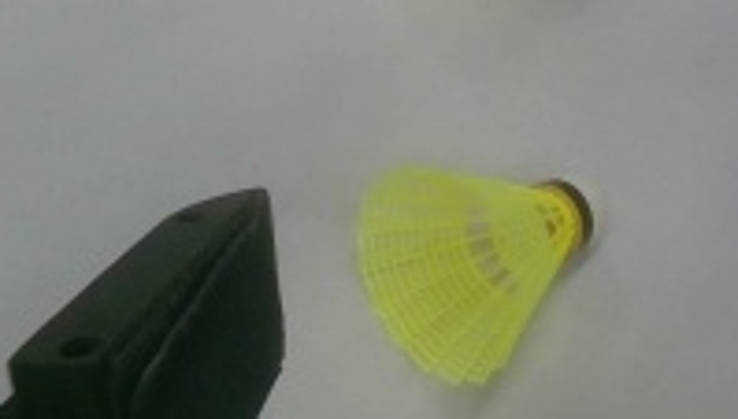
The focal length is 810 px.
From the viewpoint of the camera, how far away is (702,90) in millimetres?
321

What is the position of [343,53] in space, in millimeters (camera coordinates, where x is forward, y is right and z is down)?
(296, -8, -56)

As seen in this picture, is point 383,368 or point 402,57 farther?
point 402,57

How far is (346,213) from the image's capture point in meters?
0.269

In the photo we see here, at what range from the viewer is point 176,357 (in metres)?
0.076

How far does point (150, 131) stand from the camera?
0.883 feet

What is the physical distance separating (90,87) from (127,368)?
0.722ft

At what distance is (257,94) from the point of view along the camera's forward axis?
28.2 cm

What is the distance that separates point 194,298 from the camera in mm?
80

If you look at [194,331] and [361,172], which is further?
[361,172]

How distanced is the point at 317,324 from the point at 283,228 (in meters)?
0.033

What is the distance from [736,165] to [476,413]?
15.3cm

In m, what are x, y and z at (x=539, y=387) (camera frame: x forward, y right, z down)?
(0.254, 0.055, 0.057)

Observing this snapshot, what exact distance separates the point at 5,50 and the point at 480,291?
0.548 feet

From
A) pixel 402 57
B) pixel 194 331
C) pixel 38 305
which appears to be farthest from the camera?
pixel 402 57

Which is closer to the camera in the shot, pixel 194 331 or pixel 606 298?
pixel 194 331

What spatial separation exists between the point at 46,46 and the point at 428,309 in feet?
0.487

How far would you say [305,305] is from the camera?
25.3 centimetres

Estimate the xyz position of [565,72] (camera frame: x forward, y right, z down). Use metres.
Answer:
(0.312, 0.078, -0.055)

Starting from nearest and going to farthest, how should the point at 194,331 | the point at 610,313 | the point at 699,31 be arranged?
the point at 194,331 < the point at 610,313 < the point at 699,31

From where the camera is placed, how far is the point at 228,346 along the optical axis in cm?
8.6

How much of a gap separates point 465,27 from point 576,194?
92 millimetres

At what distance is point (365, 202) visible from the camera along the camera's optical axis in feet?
0.806
